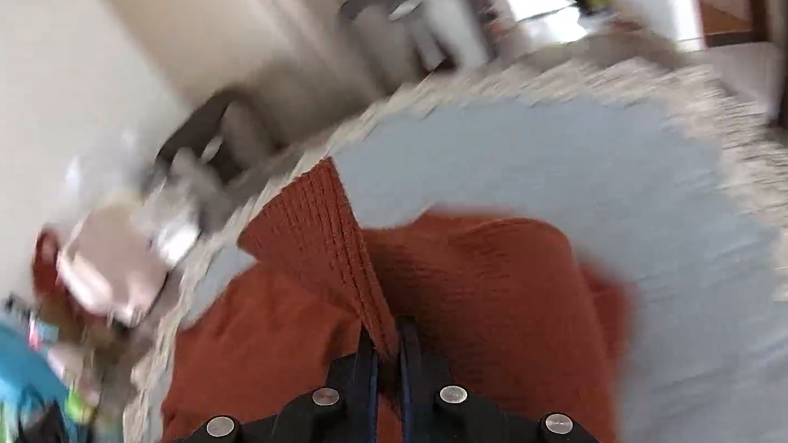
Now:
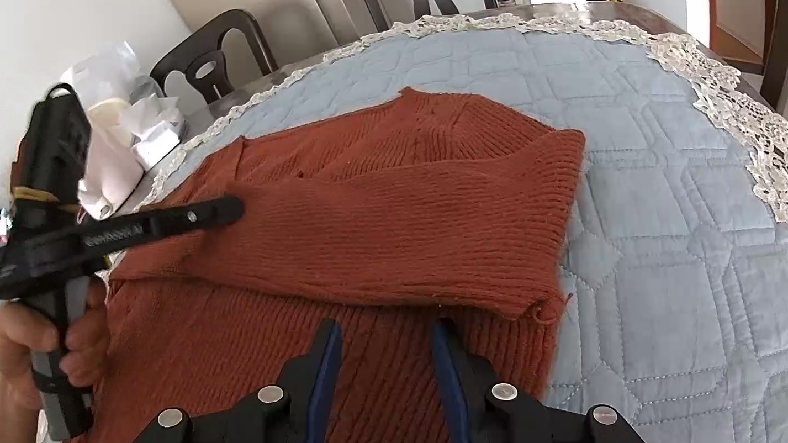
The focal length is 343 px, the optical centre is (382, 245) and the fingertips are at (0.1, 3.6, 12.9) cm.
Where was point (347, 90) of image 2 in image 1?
[363, 190]
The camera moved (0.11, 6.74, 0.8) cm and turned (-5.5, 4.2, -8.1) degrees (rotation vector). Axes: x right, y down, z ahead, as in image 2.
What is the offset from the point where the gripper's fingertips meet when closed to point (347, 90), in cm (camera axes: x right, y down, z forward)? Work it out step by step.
Match in image 1: (363, 190)
Lens distortion: too large to triangulate
Depth by eye ≈ 30.4 cm
Right of the camera ≈ -3.3 cm
Down from the camera ≈ -14.9 cm
Offset = (right, down, depth) - fingertips = (-3.3, -14.9, 30.4) - (0.1, 3.6, 12.9) = (-3.4, -18.5, 17.5) cm
Would the fingertips close on that exact spot? no
